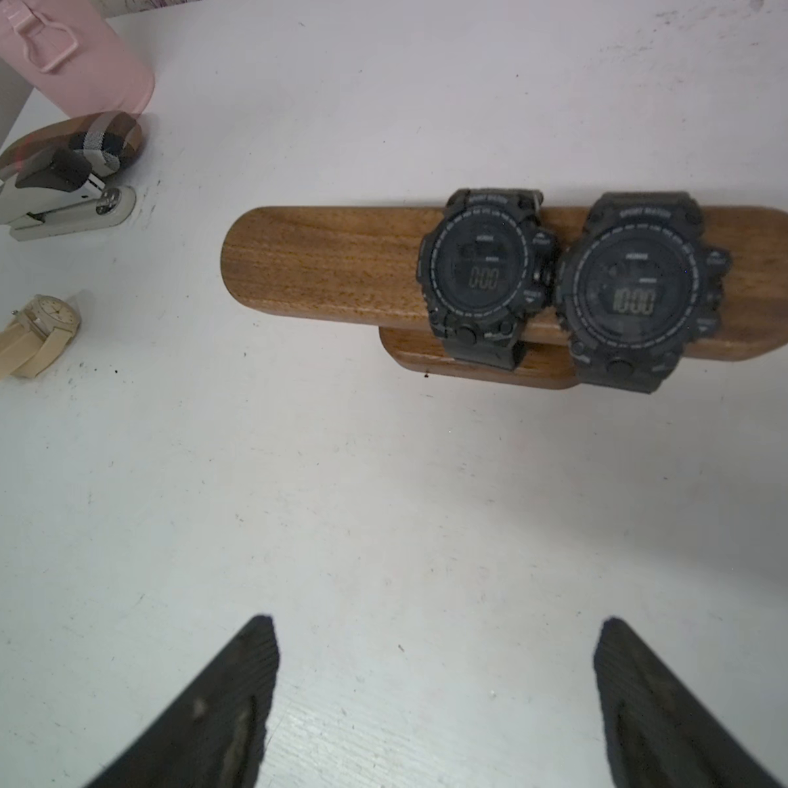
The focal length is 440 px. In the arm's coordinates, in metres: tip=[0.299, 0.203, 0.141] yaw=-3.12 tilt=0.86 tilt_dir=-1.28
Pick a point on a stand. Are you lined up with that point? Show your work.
Stand: pixel (339, 266)
Going straight down, the gripper lands at: (510, 602)
Offset right in the picture ≈ -0.059 m
Offset up in the picture ≈ 0.135 m
Picture right, in the arm's axes = (cos(yaw), sin(yaw)) = (cos(-3.12), sin(-3.12)) = (-1.000, -0.022)
Picture up, in the arm's axes = (-sin(yaw), cos(yaw)) = (0.022, -1.000)
Move = offset right × picture right + offset up × picture up = -0.059 × (-1.000, -0.022) + 0.135 × (0.022, -1.000) = (0.062, -0.134) m
Target = tip + move = (0.299, 0.203) + (0.062, -0.134) = (0.361, 0.069) m
Distance to move = √(0.062² + (-0.134)²) = 0.148 m
Lined up (within 0.02 m)? 0.148 ≥ 0.02, so no
